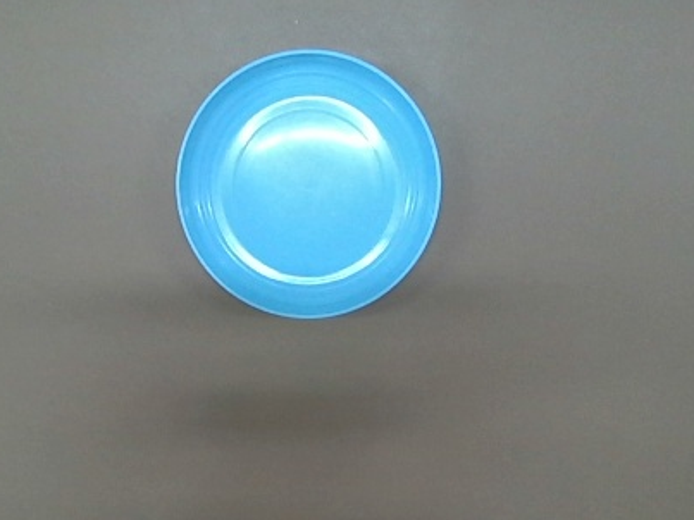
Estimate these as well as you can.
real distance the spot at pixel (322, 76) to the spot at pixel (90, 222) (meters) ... 0.214
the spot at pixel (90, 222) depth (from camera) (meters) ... 0.520
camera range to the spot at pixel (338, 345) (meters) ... 0.543
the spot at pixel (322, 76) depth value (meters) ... 0.507
